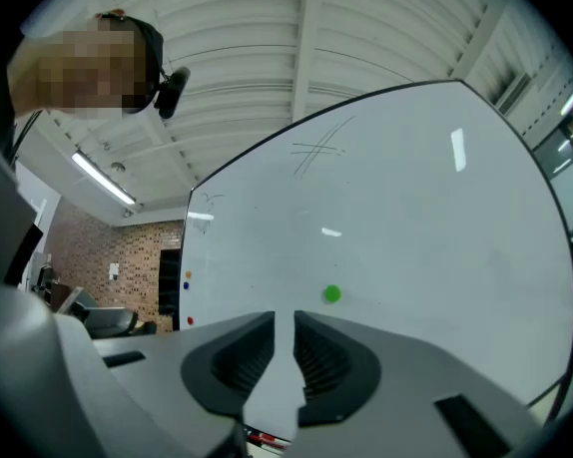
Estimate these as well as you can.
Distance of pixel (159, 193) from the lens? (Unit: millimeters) about 2302 mm
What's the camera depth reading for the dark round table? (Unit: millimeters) no dark round table visible
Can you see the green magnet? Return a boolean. true
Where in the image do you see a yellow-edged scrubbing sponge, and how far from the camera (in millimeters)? yellow-edged scrubbing sponge not visible
